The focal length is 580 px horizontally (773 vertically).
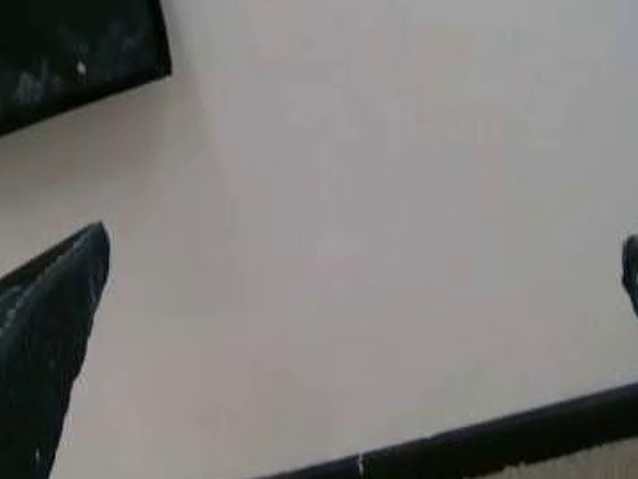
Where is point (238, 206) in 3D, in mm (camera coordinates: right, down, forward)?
(-76, -23, 531)

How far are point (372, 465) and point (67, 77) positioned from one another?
0.42 meters

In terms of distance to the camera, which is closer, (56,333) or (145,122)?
(56,333)

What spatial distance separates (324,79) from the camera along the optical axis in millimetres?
495

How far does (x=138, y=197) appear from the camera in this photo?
20.65 inches

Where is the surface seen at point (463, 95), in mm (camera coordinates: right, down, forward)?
(125, -94, 505)

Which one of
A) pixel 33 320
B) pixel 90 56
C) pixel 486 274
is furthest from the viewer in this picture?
pixel 486 274

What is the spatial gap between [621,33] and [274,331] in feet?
1.22

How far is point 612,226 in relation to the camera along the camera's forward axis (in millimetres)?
554

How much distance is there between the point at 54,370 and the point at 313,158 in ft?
1.42

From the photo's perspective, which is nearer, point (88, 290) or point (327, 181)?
point (88, 290)

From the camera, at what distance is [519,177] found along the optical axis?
53.3 cm

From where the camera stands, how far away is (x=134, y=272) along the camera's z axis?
0.55 meters

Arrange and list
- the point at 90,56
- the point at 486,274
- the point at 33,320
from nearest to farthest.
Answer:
the point at 33,320 < the point at 90,56 < the point at 486,274

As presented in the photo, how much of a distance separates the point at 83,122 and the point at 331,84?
221 millimetres

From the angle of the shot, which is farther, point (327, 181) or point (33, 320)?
point (327, 181)

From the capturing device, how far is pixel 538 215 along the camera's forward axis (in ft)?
1.79

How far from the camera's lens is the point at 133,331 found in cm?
57.2

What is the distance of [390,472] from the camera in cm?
63.1

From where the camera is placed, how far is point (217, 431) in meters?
0.62

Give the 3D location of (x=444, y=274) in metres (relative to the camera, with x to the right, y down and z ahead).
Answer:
(0.120, 0.026, 0.563)

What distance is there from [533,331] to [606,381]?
0.10 meters

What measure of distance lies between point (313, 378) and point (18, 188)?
0.32 metres
